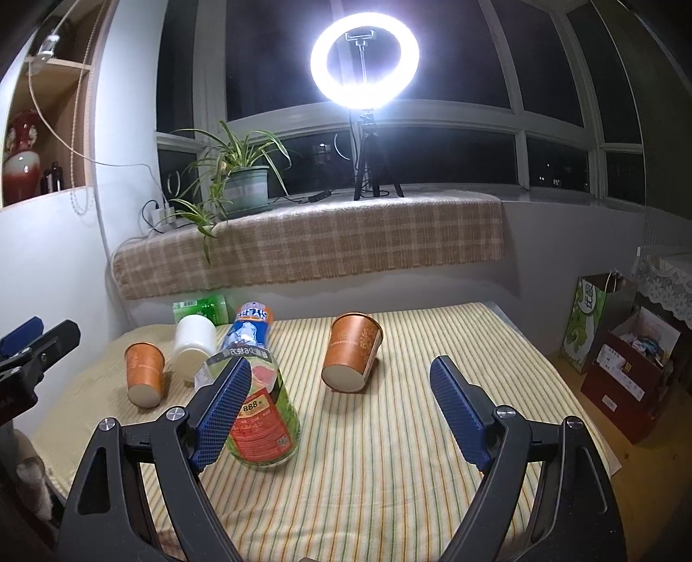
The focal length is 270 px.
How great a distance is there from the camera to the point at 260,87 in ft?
3.208

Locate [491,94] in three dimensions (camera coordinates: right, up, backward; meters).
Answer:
(0.795, 1.016, -0.954)

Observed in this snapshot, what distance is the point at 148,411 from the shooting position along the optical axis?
0.268 m

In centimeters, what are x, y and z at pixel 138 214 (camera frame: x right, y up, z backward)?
(-61.6, 22.1, -61.4)

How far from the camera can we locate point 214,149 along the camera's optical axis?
1.046 metres

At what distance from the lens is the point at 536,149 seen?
1.018m

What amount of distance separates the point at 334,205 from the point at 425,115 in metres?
0.952

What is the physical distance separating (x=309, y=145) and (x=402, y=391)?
116.4cm

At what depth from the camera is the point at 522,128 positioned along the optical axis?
977mm

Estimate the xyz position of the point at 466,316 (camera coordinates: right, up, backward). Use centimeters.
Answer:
(21.9, -5.1, -43.0)

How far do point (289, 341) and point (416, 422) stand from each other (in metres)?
0.248

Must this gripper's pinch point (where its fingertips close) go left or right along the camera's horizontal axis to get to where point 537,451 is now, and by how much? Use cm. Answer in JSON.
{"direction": "right", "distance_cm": 6.0}

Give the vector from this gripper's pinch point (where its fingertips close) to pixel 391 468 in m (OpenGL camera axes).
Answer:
(0.045, -0.128, -0.068)

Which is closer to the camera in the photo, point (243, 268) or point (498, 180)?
point (243, 268)

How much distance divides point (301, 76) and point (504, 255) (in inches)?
45.95

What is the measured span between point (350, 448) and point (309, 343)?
209 mm

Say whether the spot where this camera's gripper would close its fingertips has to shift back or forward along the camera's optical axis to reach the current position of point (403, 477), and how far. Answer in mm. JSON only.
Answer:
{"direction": "forward", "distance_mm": 57}

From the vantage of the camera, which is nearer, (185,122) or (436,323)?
(436,323)

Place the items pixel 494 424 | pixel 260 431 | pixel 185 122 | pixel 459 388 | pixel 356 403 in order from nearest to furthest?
pixel 494 424 < pixel 459 388 < pixel 260 431 < pixel 356 403 < pixel 185 122

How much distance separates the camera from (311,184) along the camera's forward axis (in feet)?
3.940

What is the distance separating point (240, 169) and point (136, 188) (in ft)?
1.312

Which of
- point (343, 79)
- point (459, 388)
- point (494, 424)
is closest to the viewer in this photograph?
point (494, 424)

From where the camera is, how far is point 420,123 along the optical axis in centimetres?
104.9

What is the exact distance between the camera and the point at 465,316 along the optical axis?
1.399ft

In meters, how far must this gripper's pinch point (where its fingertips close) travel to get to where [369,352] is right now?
0.184

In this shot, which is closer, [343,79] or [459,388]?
[459,388]

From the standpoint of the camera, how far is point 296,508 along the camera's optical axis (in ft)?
0.543
